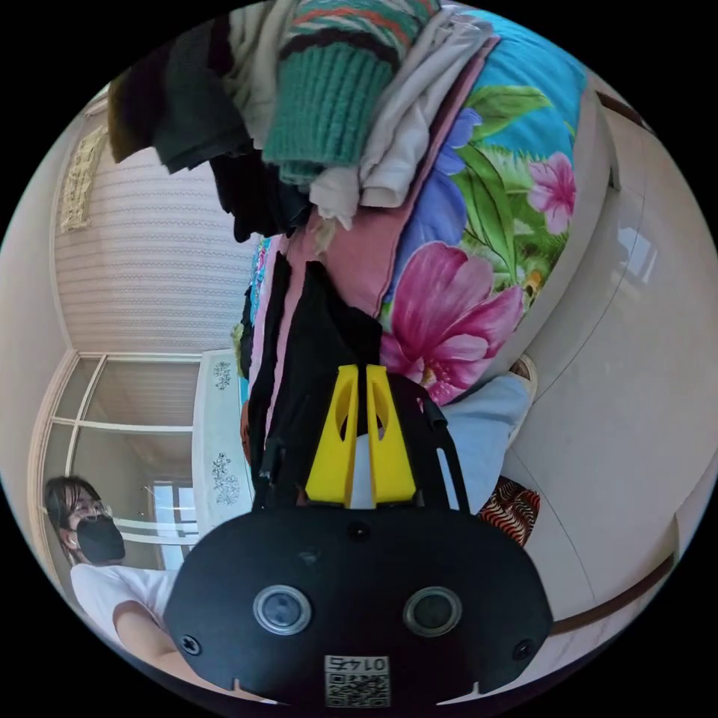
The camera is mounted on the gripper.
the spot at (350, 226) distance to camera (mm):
195
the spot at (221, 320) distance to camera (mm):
2043
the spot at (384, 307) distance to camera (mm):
212
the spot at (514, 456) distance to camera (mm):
614
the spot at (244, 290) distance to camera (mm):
1966
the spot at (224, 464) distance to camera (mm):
1401
